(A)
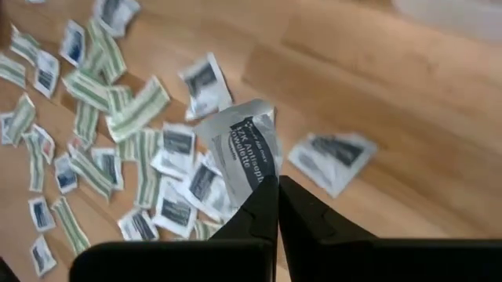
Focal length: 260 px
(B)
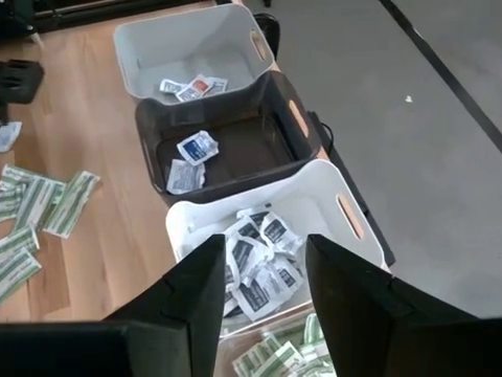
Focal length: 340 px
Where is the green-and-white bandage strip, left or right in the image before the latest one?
Left
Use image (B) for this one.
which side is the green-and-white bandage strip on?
Left
